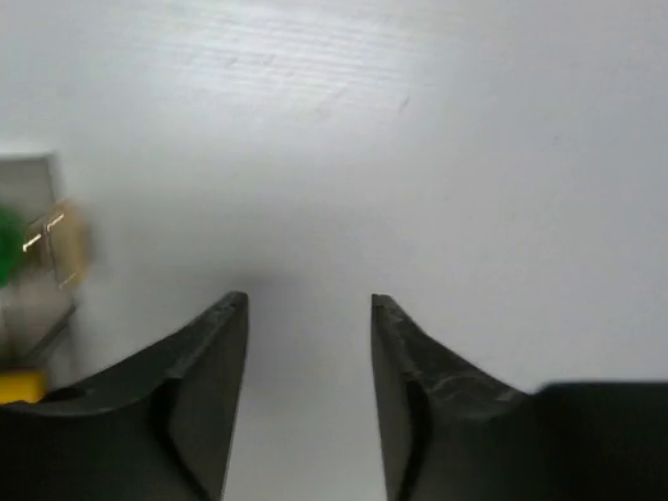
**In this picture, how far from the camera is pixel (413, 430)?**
82 mm.

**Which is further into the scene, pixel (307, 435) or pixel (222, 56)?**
Pixel (307, 435).

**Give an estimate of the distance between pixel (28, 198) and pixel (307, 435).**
198 mm.

